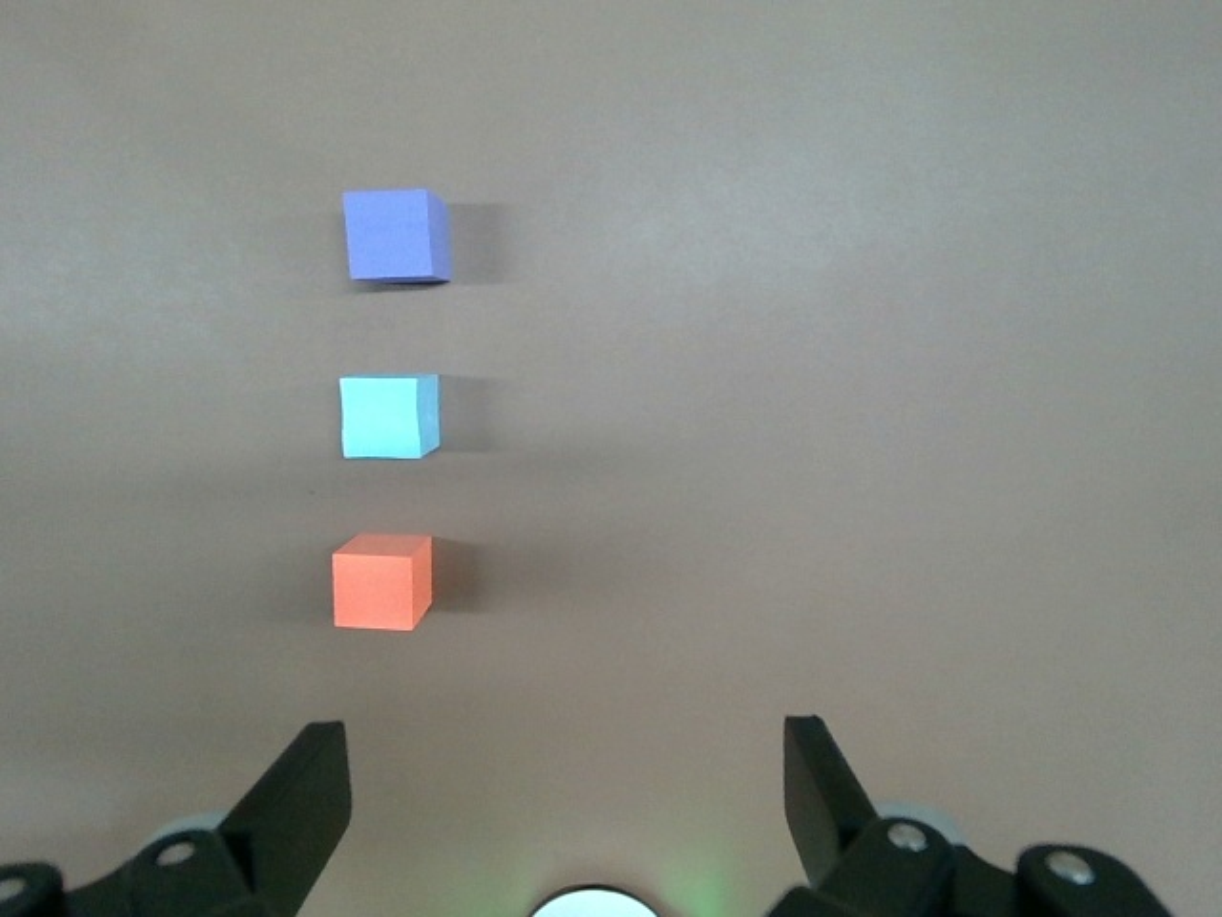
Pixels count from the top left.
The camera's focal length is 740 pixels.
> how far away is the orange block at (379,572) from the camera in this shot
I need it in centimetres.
about 57.2 centimetres
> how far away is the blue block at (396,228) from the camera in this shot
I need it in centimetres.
about 52.2 centimetres
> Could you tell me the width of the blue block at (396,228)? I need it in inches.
about 2.9 inches
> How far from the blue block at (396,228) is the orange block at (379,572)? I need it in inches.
about 10.1 inches
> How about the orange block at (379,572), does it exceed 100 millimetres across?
no
